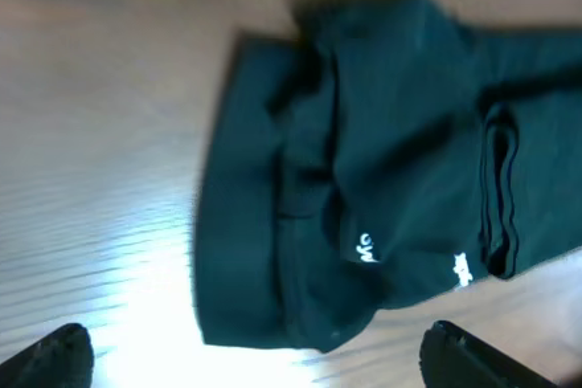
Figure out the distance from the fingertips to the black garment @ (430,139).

20.6 cm

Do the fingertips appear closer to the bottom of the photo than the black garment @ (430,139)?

yes

